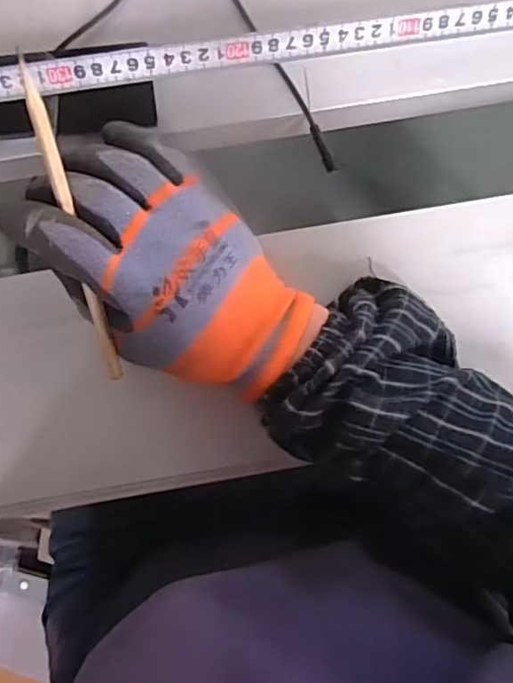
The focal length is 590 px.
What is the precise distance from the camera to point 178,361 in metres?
0.312

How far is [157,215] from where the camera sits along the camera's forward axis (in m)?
0.294

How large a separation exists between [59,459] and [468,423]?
0.823 feet

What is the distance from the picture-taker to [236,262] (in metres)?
0.309

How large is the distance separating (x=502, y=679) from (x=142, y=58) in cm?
35.4

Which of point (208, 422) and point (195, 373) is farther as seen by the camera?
point (208, 422)

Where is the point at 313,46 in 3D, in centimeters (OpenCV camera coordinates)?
(3.2, -16.8, 34.5)

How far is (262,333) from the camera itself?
1.044ft

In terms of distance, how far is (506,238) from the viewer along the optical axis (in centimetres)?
38.4

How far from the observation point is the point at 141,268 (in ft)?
0.926

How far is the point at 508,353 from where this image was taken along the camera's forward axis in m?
0.387

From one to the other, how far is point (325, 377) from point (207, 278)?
0.080 meters

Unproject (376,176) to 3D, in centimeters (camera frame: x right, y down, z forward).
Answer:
(19.1, -26.1, 95.7)

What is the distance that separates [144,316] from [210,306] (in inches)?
1.35

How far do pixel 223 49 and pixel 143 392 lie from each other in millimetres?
209

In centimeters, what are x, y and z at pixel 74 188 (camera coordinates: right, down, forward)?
(-9.0, -7.5, 29.2)

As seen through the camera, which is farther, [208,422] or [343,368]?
[208,422]

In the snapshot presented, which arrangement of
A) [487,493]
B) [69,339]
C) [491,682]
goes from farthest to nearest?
[69,339]
[487,493]
[491,682]

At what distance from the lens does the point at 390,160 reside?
37.19 inches

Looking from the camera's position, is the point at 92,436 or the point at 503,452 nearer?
the point at 503,452

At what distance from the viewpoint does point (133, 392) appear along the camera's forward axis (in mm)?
383

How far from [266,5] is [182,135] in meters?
0.104

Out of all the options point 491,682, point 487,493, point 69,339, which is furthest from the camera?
point 69,339
